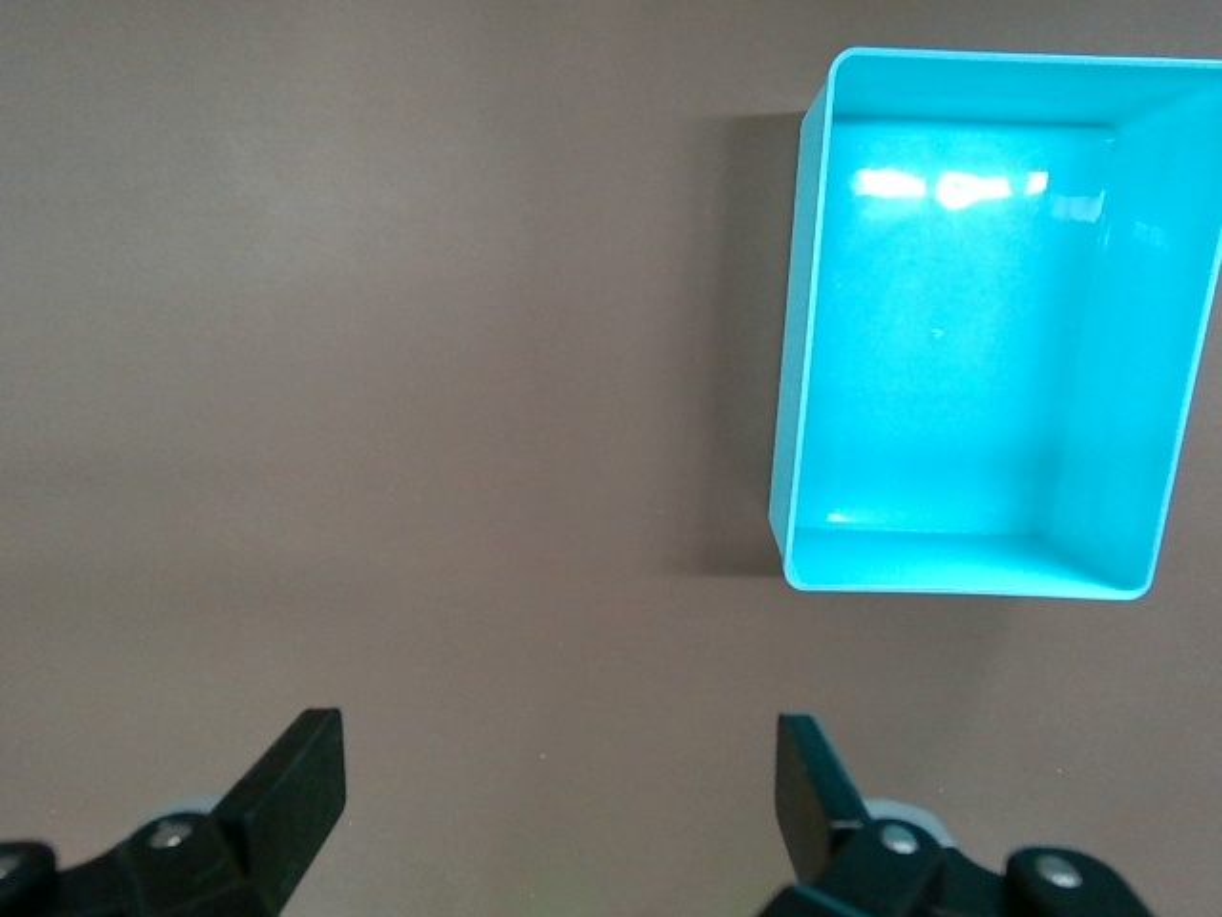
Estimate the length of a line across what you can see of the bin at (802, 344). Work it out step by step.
True span ≈ 31.8 cm
Edges: (987, 595), (1005, 55)
Span in the image = √((1005 − 987)² + (595 − 55)²) = 540 px
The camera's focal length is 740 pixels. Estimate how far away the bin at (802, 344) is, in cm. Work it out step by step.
Distance from the camera = focal length × true span ÷ span in the image = 740 × 31.8 ÷ 540 = 43.6 cm
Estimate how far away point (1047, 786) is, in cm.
62.4
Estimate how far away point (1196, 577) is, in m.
0.581
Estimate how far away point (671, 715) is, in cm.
60.9
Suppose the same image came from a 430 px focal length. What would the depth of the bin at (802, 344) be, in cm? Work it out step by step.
Distance from the camera = focal length × true span ÷ span in the image = 430 × 31.8 ÷ 540 = 25.3 cm
